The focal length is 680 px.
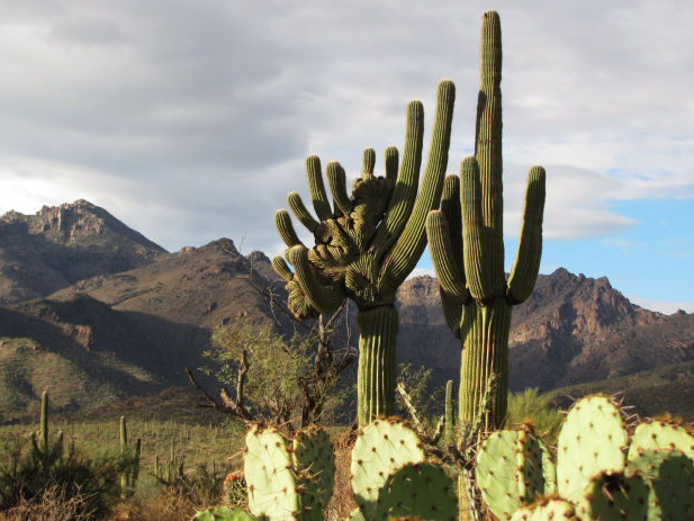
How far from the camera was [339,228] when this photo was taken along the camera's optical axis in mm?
10500

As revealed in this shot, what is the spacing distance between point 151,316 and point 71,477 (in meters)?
56.0

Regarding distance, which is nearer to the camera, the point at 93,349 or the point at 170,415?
the point at 170,415

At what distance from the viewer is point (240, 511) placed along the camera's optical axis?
335 cm

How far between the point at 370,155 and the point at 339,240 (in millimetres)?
1714

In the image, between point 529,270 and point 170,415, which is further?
point 170,415

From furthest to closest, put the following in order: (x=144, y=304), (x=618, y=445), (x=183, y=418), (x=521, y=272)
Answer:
(x=144, y=304)
(x=183, y=418)
(x=521, y=272)
(x=618, y=445)

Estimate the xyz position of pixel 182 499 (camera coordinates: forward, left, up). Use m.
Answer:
(10.60, 2.57, -3.74)

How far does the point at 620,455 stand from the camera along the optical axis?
3.41 metres

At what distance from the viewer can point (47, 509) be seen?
8.29 meters

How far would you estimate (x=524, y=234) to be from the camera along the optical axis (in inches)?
354

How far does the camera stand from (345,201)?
1064cm

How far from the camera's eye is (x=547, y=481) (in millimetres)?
4274

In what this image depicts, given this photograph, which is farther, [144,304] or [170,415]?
[144,304]

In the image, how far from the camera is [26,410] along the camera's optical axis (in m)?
39.4

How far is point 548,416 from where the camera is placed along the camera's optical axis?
13.7 metres

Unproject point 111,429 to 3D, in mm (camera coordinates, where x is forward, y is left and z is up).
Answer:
(29320, 10195, -7317)

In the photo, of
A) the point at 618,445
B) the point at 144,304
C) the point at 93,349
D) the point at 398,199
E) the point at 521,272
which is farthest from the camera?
the point at 144,304

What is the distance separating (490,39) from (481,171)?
2.04 m

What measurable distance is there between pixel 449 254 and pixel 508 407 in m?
6.04

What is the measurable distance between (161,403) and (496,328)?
3383 cm

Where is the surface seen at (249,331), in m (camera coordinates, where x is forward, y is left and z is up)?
(13.15, 1.90, -1.38)

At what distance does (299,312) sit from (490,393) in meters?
3.76
